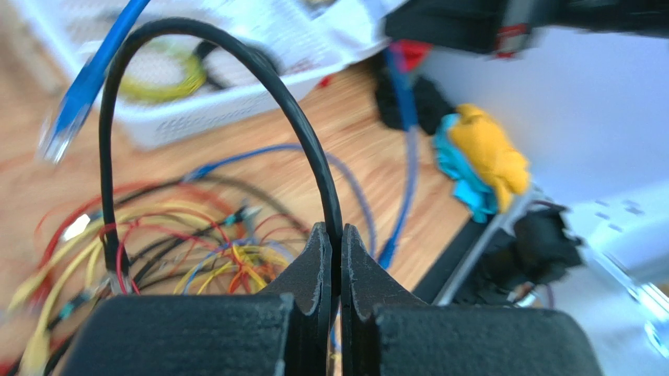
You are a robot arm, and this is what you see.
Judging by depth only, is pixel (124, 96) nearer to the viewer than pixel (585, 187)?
Yes.
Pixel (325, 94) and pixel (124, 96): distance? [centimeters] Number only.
31.9
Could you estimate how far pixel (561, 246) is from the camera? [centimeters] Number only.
41.1
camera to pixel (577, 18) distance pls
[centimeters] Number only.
19.9
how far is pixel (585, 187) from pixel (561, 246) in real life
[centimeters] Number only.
35.2
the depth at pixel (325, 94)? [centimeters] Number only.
62.2
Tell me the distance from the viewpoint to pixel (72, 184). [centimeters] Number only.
36.3
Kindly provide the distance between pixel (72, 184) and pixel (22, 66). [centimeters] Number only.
18.3
